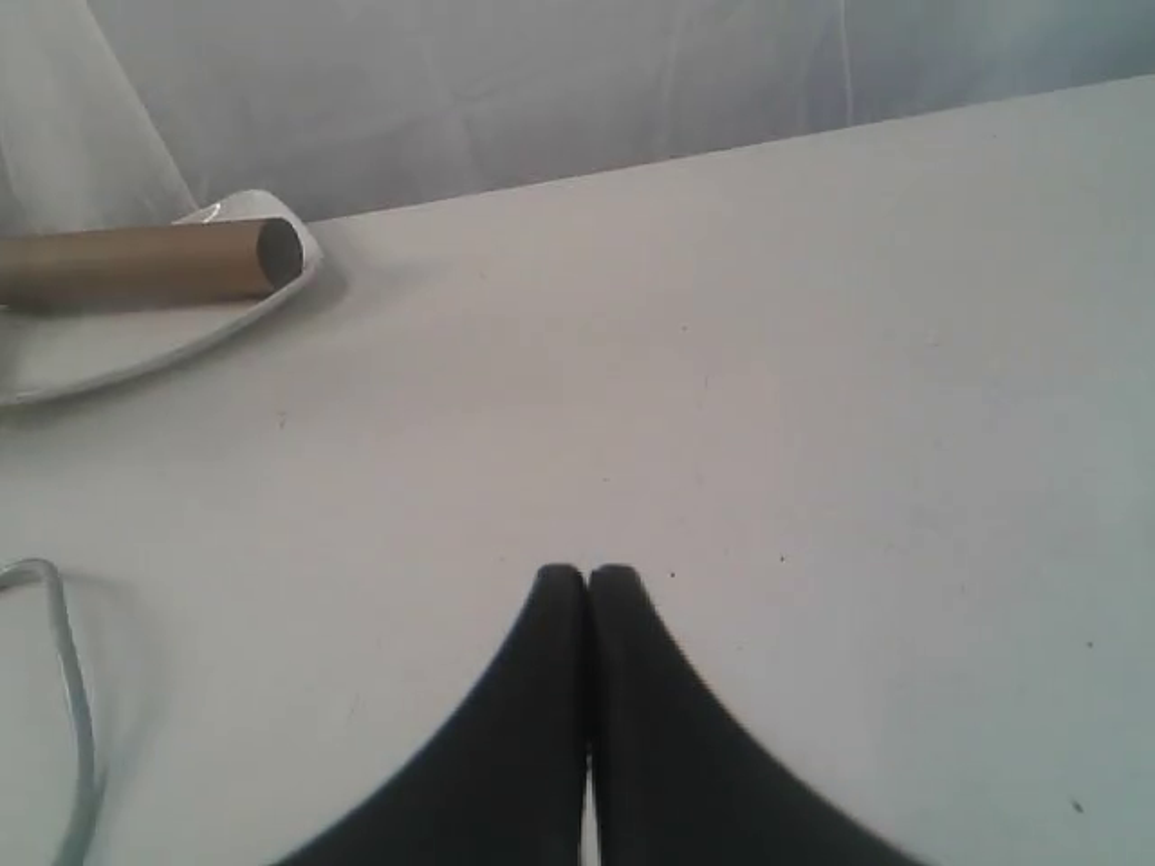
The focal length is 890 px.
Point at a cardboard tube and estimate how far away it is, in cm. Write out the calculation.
Pixel: (203, 262)
Edges: (148, 229), (153, 306)
Apparent size = sqrt((153 - 148)**2 + (306 - 229)**2) = 77 px
Actual size ~ 5.4 cm
Distance = focal length * actual size / apparent size = 890 * 5.4 / 77 = 62.4 cm
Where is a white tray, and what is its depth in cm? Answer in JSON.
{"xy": [65, 356], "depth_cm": 61.2}
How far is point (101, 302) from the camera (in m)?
0.652
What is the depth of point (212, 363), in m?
0.565
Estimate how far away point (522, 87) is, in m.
0.723
